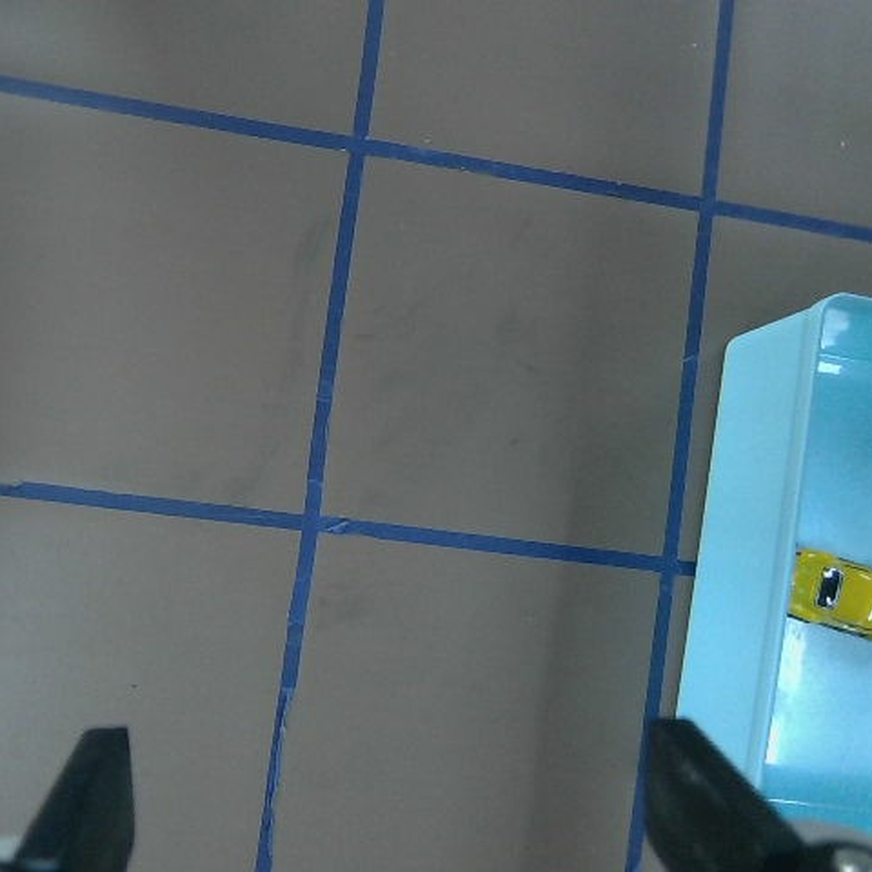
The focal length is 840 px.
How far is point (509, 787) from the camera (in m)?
0.54
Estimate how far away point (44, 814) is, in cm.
11.5
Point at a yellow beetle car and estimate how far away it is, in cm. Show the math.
Location: (843, 594)
Edge pixels: (838, 630), (857, 563)
Span in pixels = sqrt((857 - 838)^2 + (630 - 563)^2) = 70 px
Actual span ≈ 4.4 cm
Depth = focal length * actual span / span in pixels = 840 * 4.4 / 70 = 52.8 cm
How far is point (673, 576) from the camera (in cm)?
55.3
